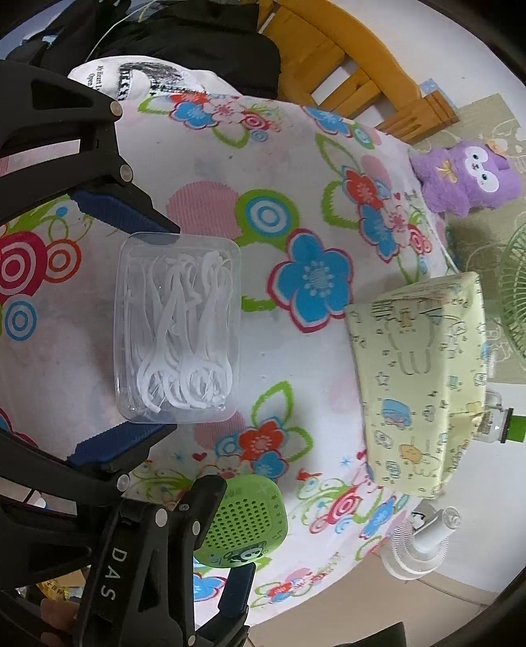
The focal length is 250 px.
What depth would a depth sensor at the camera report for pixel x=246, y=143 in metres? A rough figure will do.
0.18
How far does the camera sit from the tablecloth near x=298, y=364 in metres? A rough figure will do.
0.19
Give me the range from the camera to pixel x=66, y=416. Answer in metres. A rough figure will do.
0.13
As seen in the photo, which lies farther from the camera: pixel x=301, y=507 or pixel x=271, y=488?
pixel x=301, y=507
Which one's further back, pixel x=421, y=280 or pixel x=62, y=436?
pixel x=421, y=280
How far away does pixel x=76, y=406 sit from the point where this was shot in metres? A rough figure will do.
0.13
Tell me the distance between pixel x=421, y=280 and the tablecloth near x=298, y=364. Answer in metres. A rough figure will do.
0.24
